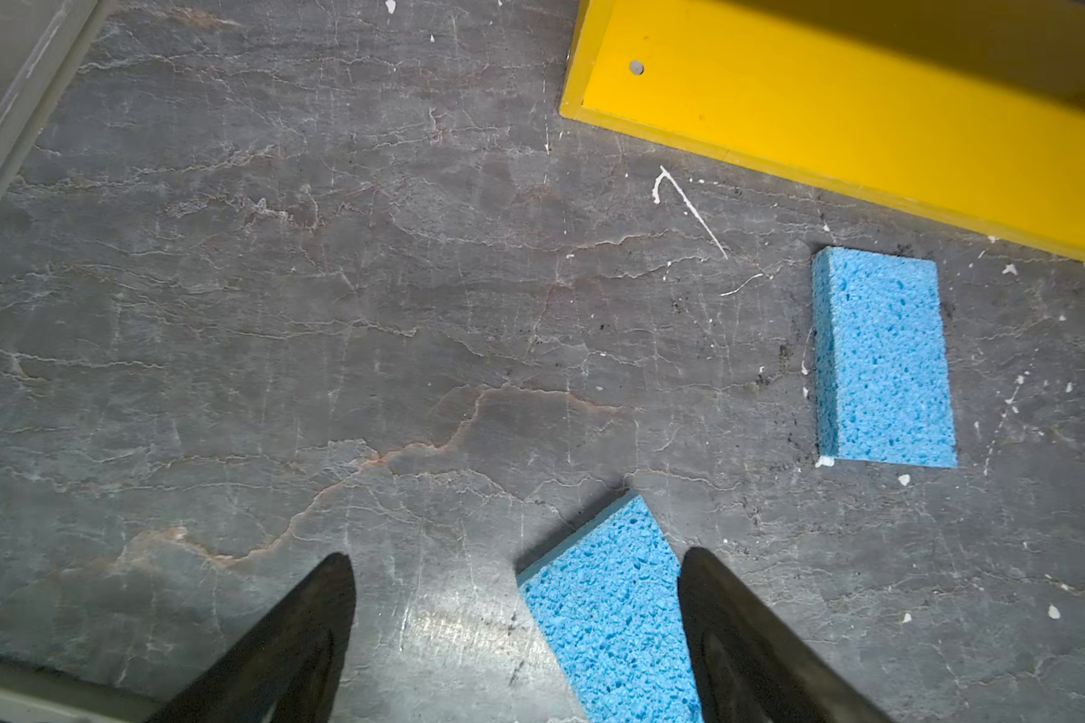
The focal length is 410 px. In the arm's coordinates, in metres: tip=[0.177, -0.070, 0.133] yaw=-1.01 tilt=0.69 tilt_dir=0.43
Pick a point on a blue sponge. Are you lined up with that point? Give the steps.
Blue sponge: pixel (883, 387)
Going straight down, the gripper lands at: (488, 504)
Error right in the picture ≈ 0.233 m
Error up in the picture ≈ 0.059 m
Picture right, in the arm's axes = (cos(yaw), sin(yaw)) = (cos(-1.01), sin(-1.01)) = (0.532, -0.847)
Picture up, in the arm's axes = (-sin(yaw), cos(yaw)) = (0.847, 0.532)
Move = error right × picture right + error up × picture up = 0.233 × (0.532, -0.847) + 0.059 × (0.847, 0.532) = (0.174, -0.166) m
New position = tip + move = (0.177, -0.070) + (0.174, -0.166) = (0.351, -0.236) m
Distance to move = √(0.174² + (-0.166)²) = 0.240 m
Lined up (within 0.02 m)? 0.240 ≥ 0.02, so no
